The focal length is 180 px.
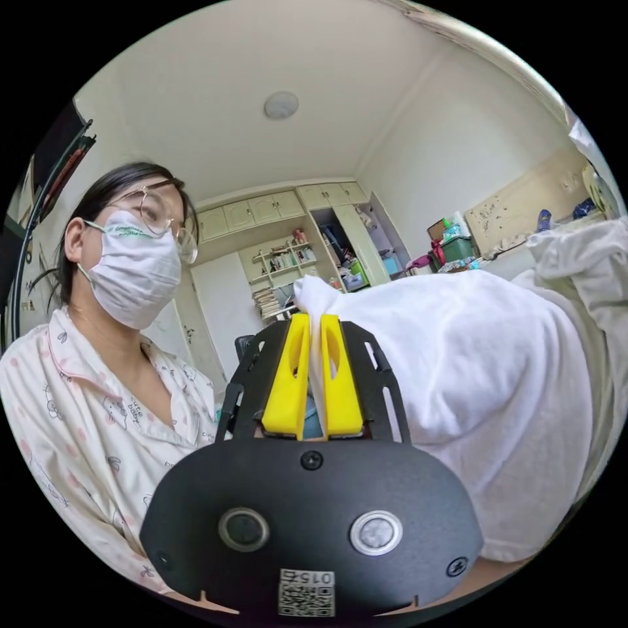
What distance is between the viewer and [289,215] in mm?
3965

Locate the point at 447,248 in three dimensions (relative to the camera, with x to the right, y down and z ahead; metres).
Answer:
(2.353, -1.210, 2.532)

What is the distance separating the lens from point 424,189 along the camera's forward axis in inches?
109.40

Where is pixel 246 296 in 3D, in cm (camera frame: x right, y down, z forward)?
(-162.1, -55.3, 435.3)

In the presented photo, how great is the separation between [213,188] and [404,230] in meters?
4.536

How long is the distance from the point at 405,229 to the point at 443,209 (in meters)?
1.112

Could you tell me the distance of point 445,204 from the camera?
8.351ft

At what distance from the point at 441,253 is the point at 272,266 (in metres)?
3.717

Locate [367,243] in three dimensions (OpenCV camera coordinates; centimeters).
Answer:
(136.8, -184.7, 413.5)

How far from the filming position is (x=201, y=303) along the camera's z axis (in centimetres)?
415.9

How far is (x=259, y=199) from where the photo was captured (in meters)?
3.867

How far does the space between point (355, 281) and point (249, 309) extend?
2603 millimetres

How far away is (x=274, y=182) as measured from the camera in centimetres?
378.1

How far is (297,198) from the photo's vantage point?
4.049 metres

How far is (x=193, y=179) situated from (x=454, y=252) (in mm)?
5200

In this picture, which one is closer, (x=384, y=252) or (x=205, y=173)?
(x=205, y=173)

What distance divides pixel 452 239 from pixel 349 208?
2703 millimetres

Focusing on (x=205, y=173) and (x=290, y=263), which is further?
(x=290, y=263)

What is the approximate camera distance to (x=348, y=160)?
3605 mm

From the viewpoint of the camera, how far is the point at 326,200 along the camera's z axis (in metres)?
4.042

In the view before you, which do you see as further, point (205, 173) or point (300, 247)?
point (300, 247)
